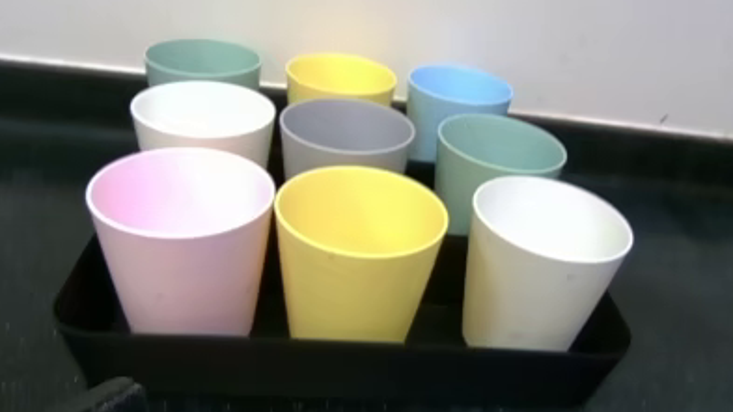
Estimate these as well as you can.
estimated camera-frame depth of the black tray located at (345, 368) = 263 mm
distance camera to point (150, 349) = 254 mm
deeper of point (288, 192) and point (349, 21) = Point (349, 21)
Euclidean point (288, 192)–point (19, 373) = 147 mm
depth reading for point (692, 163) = 495 mm
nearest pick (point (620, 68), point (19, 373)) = Point (19, 373)
